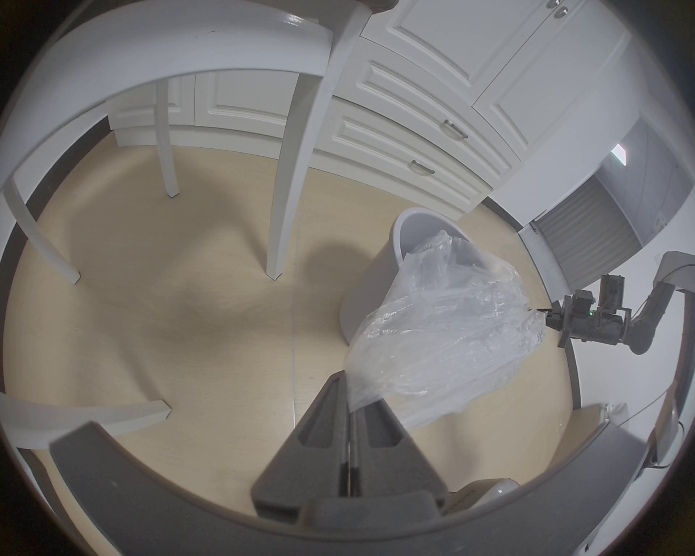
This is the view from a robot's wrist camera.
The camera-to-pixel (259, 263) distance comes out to 38.0 cm.
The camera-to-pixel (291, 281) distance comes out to 39.2 cm.
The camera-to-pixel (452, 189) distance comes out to 70.6 cm.
